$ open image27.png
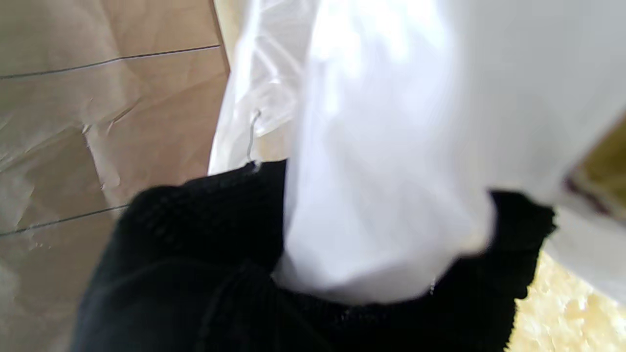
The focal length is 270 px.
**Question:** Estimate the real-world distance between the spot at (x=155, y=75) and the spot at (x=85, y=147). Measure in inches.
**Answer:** 6.2 in

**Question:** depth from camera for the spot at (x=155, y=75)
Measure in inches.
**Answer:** 17.2 in

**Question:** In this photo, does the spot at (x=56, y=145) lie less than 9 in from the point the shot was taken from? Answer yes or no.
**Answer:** no

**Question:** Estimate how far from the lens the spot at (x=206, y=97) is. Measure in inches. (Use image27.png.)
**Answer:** 17.9 in

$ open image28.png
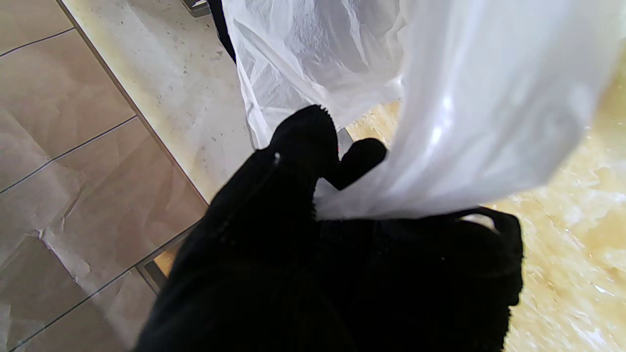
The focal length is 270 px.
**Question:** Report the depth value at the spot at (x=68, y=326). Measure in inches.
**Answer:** 16.6 in

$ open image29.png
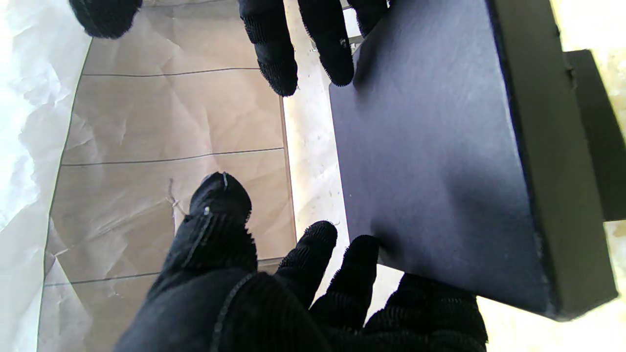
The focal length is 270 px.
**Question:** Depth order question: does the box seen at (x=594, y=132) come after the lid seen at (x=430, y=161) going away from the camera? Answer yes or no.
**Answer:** yes

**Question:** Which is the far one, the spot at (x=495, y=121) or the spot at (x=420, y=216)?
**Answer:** the spot at (x=420, y=216)

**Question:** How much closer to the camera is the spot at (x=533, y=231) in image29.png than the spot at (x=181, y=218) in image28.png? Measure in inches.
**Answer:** 16.2 in

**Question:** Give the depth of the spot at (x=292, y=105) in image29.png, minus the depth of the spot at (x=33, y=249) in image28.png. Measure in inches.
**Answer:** 8.2 in

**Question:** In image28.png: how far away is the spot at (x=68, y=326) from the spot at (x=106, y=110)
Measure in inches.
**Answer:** 14.7 in

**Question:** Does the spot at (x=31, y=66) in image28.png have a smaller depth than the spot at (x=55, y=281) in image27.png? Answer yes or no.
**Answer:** no

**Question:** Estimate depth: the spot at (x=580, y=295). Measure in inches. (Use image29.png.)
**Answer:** 3.3 in

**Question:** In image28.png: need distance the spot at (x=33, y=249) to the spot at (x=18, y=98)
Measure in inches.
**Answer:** 10.6 in

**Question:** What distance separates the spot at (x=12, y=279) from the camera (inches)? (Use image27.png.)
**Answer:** 15.2 in

